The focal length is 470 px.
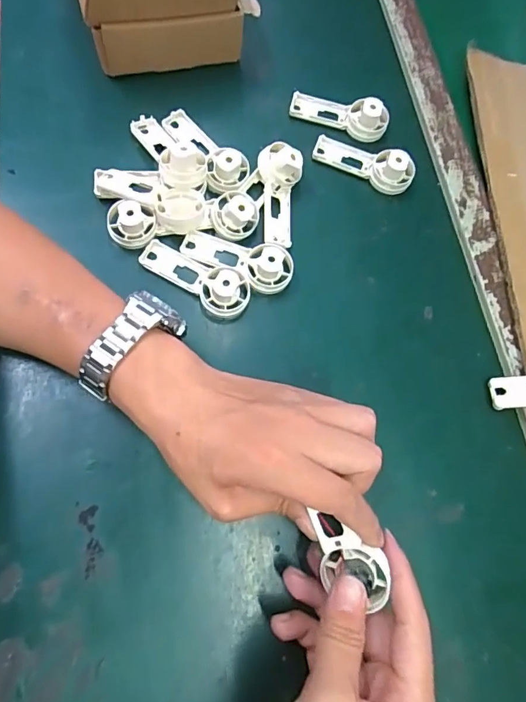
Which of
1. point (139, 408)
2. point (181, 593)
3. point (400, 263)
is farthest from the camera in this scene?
point (400, 263)

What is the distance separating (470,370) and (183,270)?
0.249 m

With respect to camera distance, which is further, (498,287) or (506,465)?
(498,287)

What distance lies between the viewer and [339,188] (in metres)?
0.422

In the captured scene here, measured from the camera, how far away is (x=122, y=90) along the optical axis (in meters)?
0.416

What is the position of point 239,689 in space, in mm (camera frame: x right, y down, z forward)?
(-15, 211, 314)

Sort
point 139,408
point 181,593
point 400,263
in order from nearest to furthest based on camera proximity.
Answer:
point 139,408
point 181,593
point 400,263

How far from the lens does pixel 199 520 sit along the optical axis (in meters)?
0.336

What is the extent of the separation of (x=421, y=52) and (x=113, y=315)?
1.482ft

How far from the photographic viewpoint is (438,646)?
333 mm

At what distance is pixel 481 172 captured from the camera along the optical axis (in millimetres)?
453

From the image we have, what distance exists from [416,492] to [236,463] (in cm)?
16.6

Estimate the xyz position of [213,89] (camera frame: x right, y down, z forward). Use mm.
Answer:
(-48, -254, 432)

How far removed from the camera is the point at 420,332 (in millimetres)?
396

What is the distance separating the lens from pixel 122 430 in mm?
343

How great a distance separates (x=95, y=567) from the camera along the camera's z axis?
1.048 ft

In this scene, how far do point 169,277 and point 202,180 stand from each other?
86 mm

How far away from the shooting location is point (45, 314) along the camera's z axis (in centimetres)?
29.6

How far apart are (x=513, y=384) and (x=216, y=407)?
0.792 ft

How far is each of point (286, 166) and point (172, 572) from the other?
32.1cm

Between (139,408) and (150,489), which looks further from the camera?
(150,489)

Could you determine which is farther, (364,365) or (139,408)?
(364,365)

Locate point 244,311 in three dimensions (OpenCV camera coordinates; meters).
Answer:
(-0.016, -0.033, 0.384)
